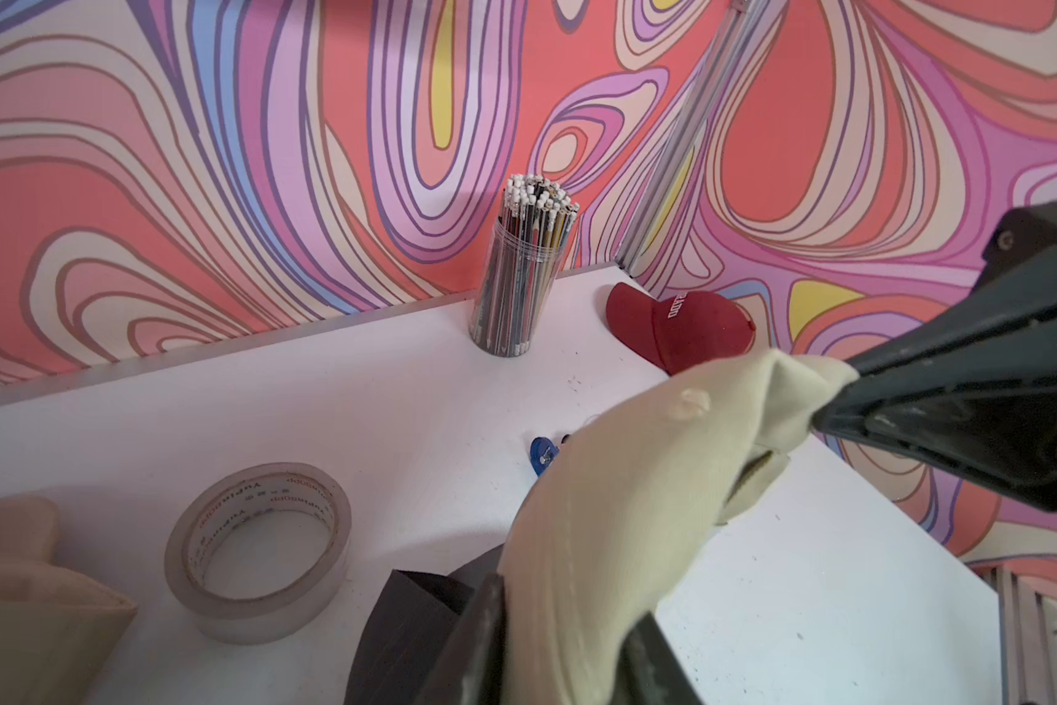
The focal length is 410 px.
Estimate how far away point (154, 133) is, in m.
0.302
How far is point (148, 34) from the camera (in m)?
0.273
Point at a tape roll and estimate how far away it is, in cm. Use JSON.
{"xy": [274, 487], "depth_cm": 29.6}
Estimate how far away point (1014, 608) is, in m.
0.515
